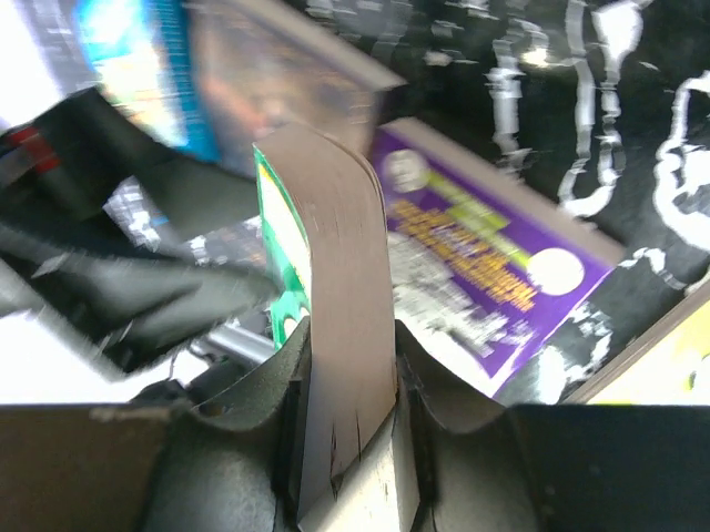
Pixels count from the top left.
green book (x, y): 334,245
